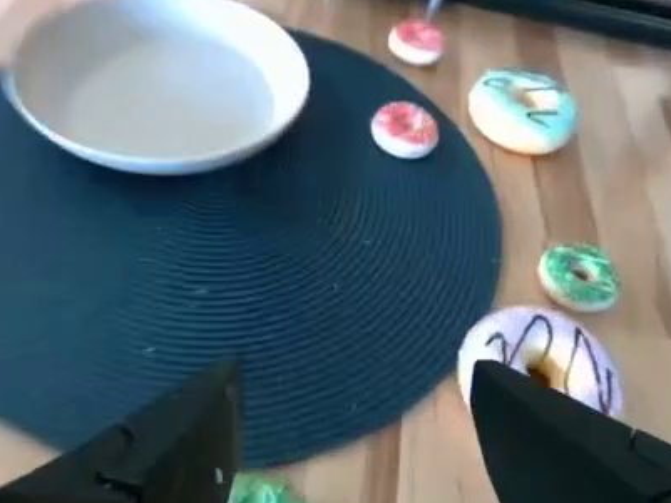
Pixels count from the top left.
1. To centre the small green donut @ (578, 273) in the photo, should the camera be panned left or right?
right
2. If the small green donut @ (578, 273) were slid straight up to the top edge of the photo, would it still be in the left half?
no
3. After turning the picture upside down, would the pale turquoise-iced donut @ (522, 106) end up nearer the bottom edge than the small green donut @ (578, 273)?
yes
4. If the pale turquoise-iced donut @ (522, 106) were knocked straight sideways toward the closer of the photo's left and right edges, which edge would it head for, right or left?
right
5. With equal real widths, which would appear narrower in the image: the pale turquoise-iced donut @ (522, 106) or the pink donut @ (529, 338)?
the pale turquoise-iced donut
